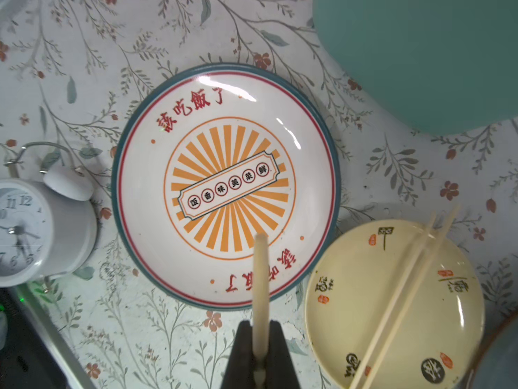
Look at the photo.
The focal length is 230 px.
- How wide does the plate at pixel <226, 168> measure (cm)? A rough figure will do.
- 20 centimetres
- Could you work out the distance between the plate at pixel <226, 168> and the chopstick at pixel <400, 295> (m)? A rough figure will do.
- 0.19 metres
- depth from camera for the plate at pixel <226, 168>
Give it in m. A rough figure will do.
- 0.22 metres
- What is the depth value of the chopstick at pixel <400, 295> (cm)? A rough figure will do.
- 21 centimetres
